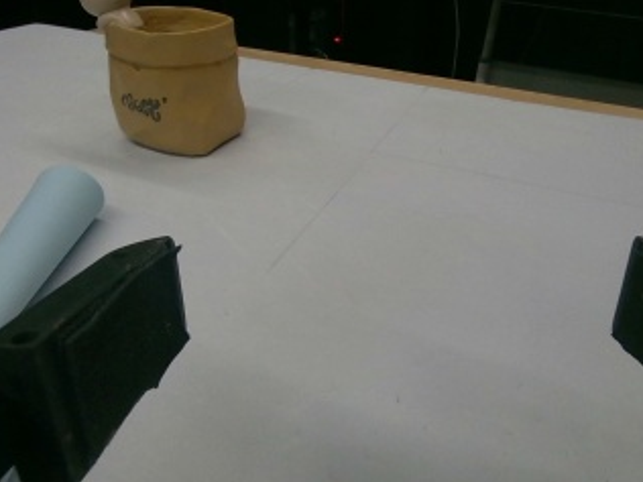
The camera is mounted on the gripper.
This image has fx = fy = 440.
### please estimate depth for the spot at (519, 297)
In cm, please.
18.7 cm

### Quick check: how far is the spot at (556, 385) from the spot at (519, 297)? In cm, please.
4.4 cm

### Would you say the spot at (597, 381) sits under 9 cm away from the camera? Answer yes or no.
no

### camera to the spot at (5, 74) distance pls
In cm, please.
43.1 cm

